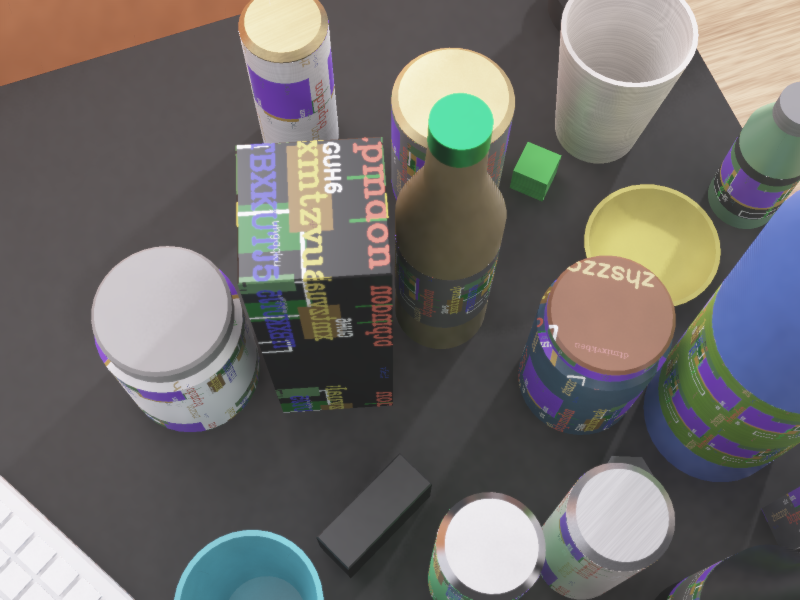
Query: Depth check: which is nearer the camera, point (600, 554) or point (117, 391)?
Result: Point (600, 554)
Query: Depth check: which is nearer the camera, the can at (290, 69) or the cup at (622, 54)?
Result: The can
Query: Depth check: which is nearer the camera, the jar at (595, 344) or point (513, 234)?
Result: The jar at (595, 344)
Query: Depth check: which is nearer the camera, the box at (318, 269) or point (375, 436)?
Result: The box at (318, 269)
